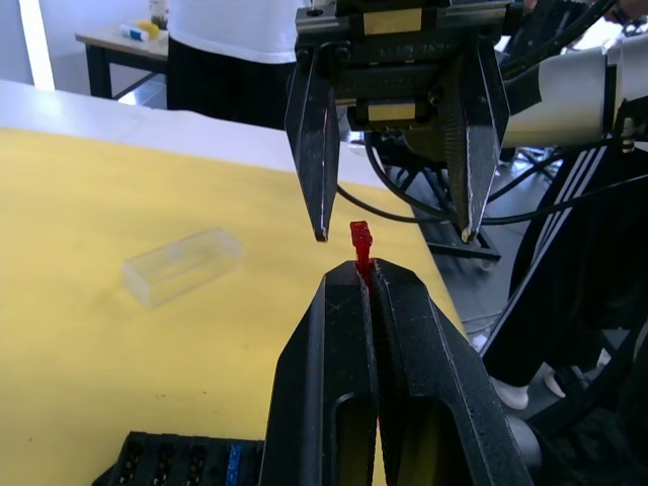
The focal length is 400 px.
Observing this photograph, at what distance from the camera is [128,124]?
1.987 ft

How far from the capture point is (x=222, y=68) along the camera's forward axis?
85.6cm

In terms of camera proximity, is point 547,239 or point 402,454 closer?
point 402,454

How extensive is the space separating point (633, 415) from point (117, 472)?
0.336 metres

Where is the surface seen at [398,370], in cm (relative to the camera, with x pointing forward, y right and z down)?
(6.2, 1.2, 2.0)

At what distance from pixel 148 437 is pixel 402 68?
0.646 ft

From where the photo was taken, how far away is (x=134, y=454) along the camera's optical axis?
18.1 centimetres

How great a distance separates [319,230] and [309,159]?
2.1cm

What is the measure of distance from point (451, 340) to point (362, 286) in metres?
0.020

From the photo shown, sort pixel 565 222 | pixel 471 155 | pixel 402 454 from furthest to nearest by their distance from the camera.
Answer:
pixel 565 222, pixel 471 155, pixel 402 454

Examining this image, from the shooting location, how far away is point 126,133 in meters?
0.573

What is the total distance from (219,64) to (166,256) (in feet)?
2.188

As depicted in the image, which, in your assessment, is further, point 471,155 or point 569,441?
point 569,441

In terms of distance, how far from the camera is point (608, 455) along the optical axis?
0.985 feet

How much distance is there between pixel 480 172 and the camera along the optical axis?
0.111 metres

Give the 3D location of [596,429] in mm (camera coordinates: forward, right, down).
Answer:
(318, 222, 151)

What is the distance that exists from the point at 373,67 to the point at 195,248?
24.5 cm

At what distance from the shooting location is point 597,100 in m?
0.251

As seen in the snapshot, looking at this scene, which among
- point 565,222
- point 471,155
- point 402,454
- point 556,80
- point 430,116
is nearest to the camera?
point 402,454

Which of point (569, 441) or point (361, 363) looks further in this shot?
point (569, 441)

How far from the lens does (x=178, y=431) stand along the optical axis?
0.727 feet

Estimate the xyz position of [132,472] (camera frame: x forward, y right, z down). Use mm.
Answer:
(175, -86, 102)

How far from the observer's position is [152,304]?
287mm
